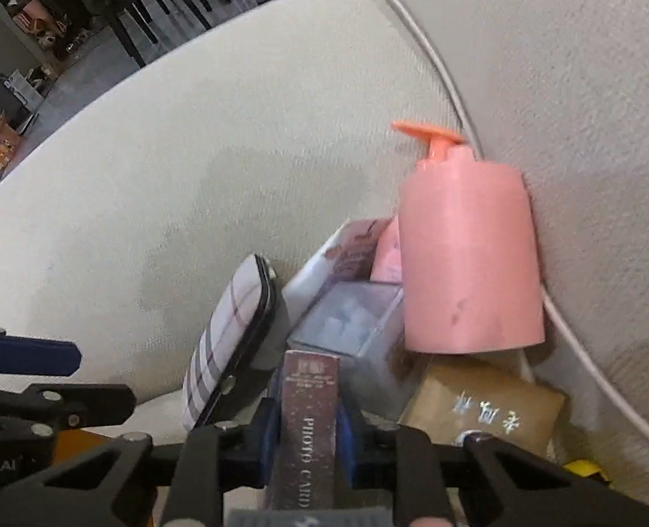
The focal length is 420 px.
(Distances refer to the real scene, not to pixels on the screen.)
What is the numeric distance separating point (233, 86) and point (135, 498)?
0.28 metres

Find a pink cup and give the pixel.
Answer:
(468, 262)

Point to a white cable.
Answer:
(591, 373)

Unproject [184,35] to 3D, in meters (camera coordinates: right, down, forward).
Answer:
(-0.708, -1.204, 1.867)

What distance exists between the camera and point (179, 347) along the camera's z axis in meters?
0.29

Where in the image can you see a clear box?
(351, 328)

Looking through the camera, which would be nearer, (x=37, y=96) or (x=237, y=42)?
(x=237, y=42)

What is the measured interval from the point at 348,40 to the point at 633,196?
22.2 cm

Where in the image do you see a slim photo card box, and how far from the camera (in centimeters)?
(307, 424), 11.6 centimeters

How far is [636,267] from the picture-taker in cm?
10.4

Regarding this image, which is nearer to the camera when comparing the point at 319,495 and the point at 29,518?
the point at 29,518

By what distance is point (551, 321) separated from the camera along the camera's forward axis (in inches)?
6.42

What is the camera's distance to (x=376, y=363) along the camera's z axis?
0.660 ft

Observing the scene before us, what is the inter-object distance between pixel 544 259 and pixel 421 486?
0.13 meters

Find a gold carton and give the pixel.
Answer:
[485,412]

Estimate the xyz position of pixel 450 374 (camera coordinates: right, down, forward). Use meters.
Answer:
(0.056, 0.048, 0.176)

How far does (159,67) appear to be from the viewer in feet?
1.05

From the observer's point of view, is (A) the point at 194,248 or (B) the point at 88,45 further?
(B) the point at 88,45

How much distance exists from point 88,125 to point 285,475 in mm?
362

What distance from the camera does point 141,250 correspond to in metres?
0.28

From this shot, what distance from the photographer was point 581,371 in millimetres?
142

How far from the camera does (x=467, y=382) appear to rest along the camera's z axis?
17.1 cm
